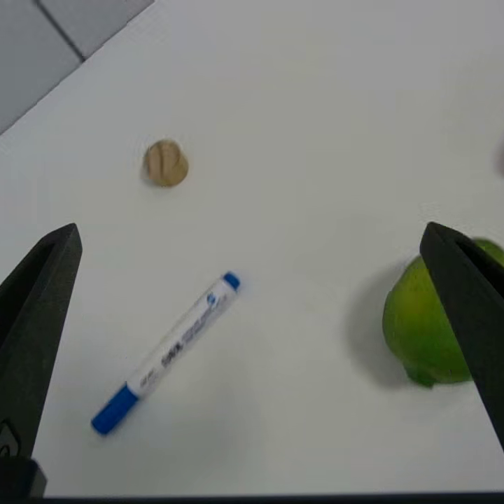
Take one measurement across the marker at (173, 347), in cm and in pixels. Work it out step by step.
Physical size ≈ 14.5 cm
Opposite edges: (97, 432), (237, 276)
Apparent size = √((237 - 97)² + (432 - 276)²) = 210 px
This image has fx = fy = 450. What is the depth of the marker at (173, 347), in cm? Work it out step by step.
Distance = focal length × physical size / apparent size = 450 × 14.5 / 210 = 31.1 cm
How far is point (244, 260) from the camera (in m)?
0.33
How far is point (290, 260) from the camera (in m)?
0.32
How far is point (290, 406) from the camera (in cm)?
29.3
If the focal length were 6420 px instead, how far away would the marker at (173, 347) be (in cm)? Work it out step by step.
Distance = focal length × physical size / apparent size = 6420 × 14.5 / 210 = 443.3 cm
